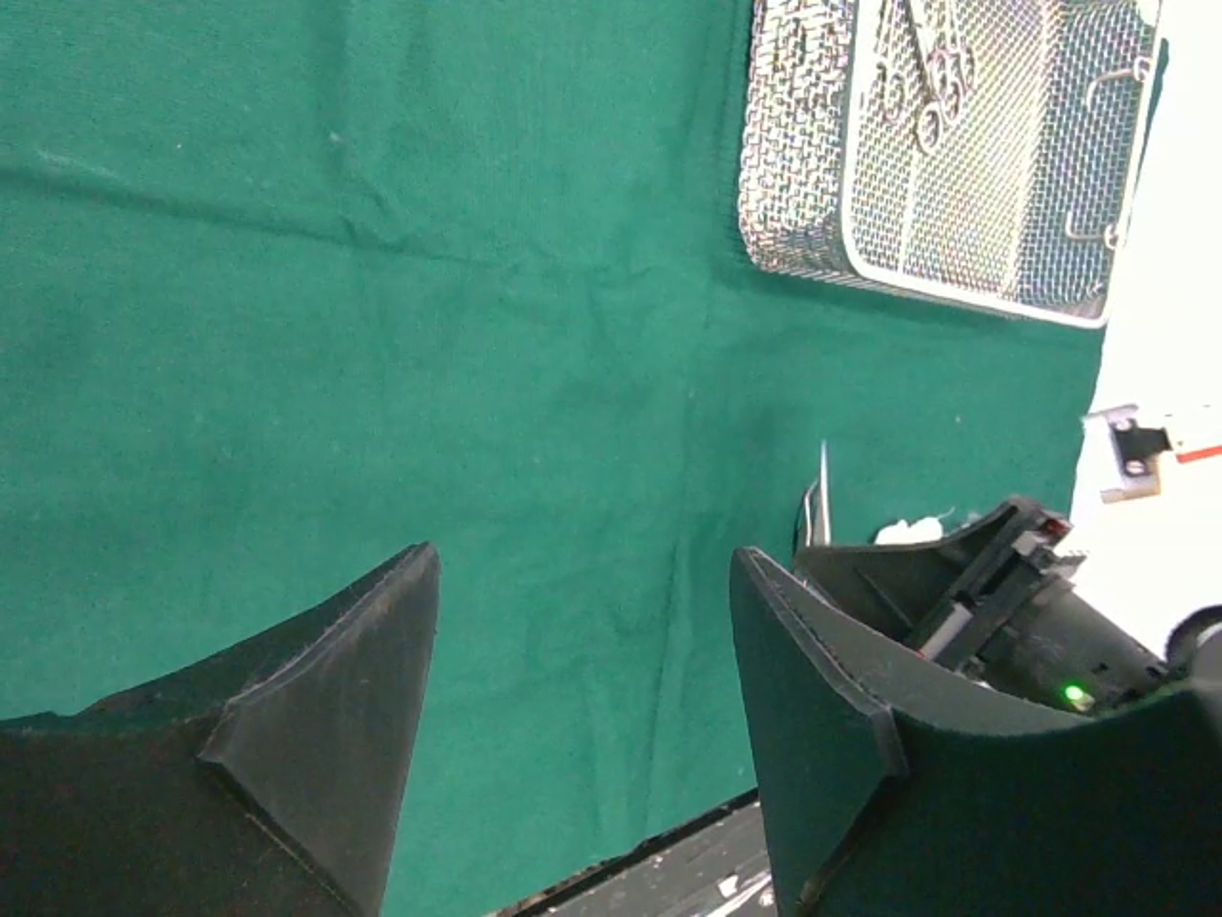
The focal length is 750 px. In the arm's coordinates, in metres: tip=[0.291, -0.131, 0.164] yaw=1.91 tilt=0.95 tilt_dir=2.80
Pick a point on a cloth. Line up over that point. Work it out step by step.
Cloth: pixel (371, 277)
Where the gripper would land: (320, 462)
Gap right in the image: about 0.022 m
Gap up in the image: about 0.062 m
Image right, in the arm's axes = (cos(yaw), sin(yaw)) = (cos(1.91), sin(1.91)) = (-0.333, 0.943)
Image up, in the arm's axes = (-sin(yaw), cos(yaw)) = (-0.943, -0.333)
Move = gap right * image right + gap up * image up = 0.022 * (-0.333, 0.943) + 0.062 * (-0.943, -0.333) = (-0.066, 0.000) m
Target = tip + move = (0.291, -0.131) + (-0.066, 0.000) = (0.225, -0.131) m
Distance to move = sqrt((-0.066)^2 + 0.000^2) = 0.066 m
Already lined up (within 0.02 m)? 0.066 >= 0.02, so no
